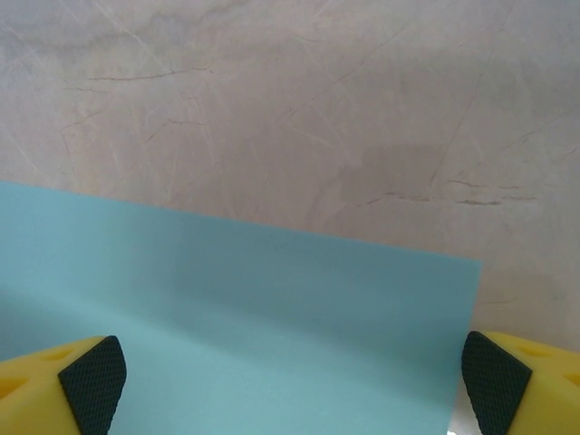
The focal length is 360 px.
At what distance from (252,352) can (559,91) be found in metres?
0.11

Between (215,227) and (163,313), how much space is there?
3.4cm

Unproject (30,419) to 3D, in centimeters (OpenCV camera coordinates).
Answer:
(-4.5, 3.5, 6.2)

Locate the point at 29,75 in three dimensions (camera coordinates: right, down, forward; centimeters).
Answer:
(-8.9, -5.0, 12.3)

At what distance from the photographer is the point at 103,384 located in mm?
85

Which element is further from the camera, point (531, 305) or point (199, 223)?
point (199, 223)

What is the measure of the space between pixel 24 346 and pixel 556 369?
167mm

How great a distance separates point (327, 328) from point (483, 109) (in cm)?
7.1

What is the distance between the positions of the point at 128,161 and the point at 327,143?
6.5 cm

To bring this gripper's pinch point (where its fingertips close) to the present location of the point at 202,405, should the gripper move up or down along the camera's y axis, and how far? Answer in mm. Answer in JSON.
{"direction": "down", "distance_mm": 26}

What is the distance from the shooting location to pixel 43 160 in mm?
124

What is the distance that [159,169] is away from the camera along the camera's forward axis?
0.11 meters

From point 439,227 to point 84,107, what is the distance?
117 mm

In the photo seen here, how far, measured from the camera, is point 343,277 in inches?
3.93

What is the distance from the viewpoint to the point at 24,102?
0.12 metres

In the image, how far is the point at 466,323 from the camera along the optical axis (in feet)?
0.30

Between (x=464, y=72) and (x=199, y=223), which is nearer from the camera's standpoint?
(x=464, y=72)

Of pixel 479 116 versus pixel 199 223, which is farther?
pixel 199 223

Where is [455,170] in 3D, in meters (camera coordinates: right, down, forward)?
(0.043, -0.012, 0.090)

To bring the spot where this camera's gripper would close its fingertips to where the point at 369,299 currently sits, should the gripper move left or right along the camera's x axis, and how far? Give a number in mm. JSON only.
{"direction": "right", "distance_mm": 22}

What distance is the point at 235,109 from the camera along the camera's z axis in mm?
104

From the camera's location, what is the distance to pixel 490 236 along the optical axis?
0.292 ft

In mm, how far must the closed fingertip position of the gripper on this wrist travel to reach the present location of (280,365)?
17

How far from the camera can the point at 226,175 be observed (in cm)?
10.6

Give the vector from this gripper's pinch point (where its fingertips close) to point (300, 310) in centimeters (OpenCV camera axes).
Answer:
(0.3, -0.8, 1.1)
